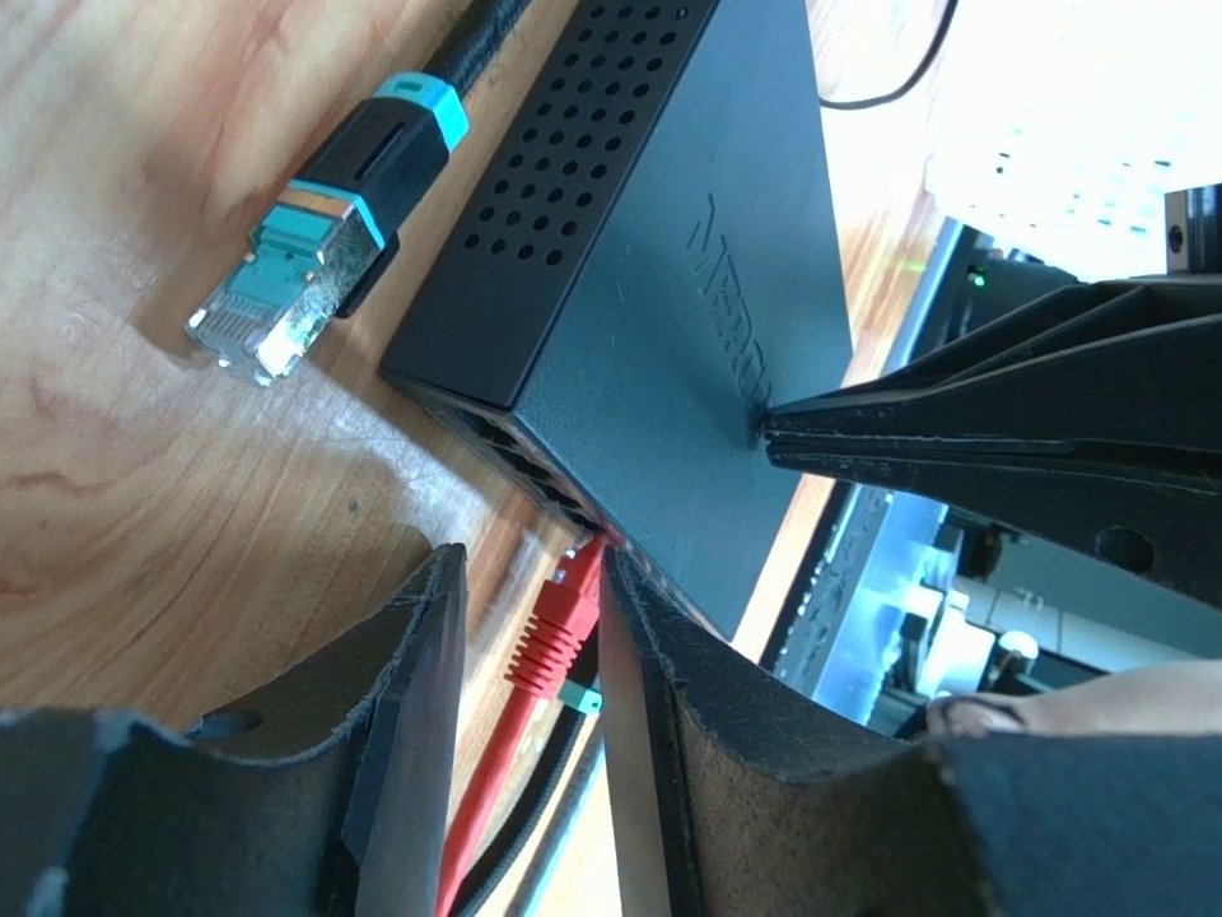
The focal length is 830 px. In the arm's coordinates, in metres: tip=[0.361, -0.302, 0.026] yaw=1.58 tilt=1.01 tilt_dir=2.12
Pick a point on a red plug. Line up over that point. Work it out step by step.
Red plug: pixel (564, 617)
Where the gripper would land: (472, 548)
Offset right in the image: about 0.011 m
Offset up in the image: about -0.015 m
Image right, in the arm's axes = (cos(yaw), sin(yaw)) = (cos(1.58), sin(1.58)) = (-0.009, 1.000)
Image up, in the arm's axes = (-sin(yaw), cos(yaw)) = (-1.000, -0.009)
Move = offset right * image right + offset up * image up = 0.011 * (-0.009, 1.000) + (-0.015) * (-1.000, -0.009) = (0.015, 0.011) m
Goal = tip + move = (0.361, -0.302) + (0.015, 0.011) = (0.376, -0.291) m
Distance to move = sqrt(0.015^2 + 0.011^2) = 0.019 m
Already lined up (within 0.02 m)? 0.019 < 0.02, so yes
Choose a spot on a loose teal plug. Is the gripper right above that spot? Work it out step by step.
Loose teal plug: pixel (307, 259)
Where the gripper would land: (472, 548)
Offset right in the image: about -0.042 m
Offset up in the image: about 0.061 m
Image right, in the arm's axes = (cos(yaw), sin(yaw)) = (cos(1.58), sin(1.58)) = (-0.009, 1.000)
Image up, in the arm's axes = (-sin(yaw), cos(yaw)) = (-1.000, -0.009)
Move = offset right * image right + offset up * image up = -0.042 * (-0.009, 1.000) + 0.061 * (-1.000, -0.009) = (-0.061, -0.043) m
Goal = tip + move = (0.361, -0.302) + (-0.061, -0.043) = (0.300, -0.345) m
Distance to move = sqrt((-0.061)^2 + (-0.043)^2) = 0.075 m
Lined up (within 0.02 m)? 0.075 >= 0.02, so no
